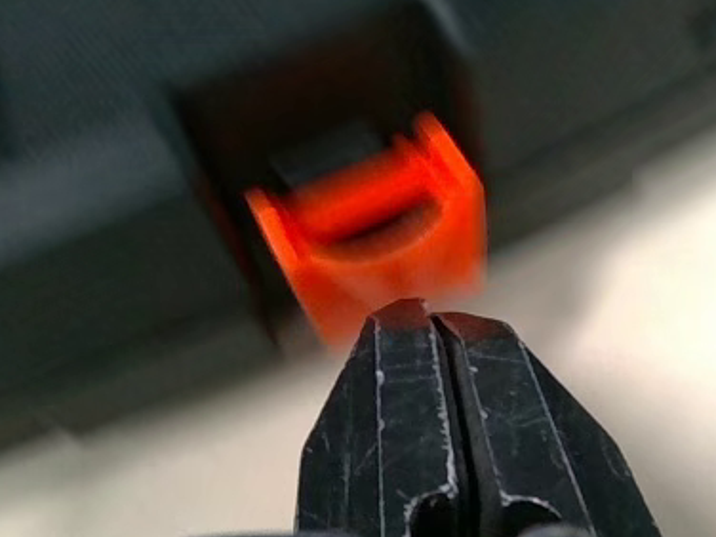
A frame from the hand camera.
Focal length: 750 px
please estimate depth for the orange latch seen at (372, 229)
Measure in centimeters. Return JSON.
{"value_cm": 10.9}

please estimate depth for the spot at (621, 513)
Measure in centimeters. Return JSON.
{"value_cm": 6.3}

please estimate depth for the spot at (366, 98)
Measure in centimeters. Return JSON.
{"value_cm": 10.8}

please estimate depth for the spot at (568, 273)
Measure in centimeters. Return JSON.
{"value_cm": 13.3}

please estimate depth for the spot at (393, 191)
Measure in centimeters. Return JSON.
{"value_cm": 10.6}

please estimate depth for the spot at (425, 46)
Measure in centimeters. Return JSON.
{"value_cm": 10.5}

